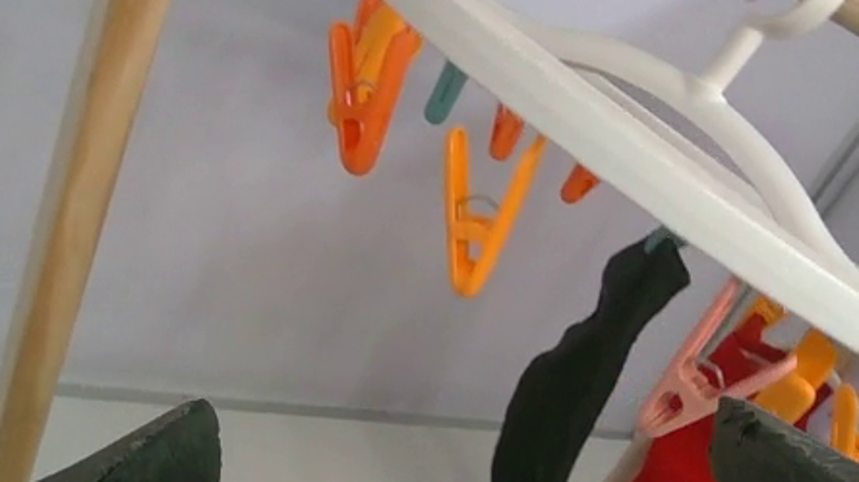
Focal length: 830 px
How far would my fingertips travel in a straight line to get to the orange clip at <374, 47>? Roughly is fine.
21 cm
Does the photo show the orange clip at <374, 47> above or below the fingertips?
above
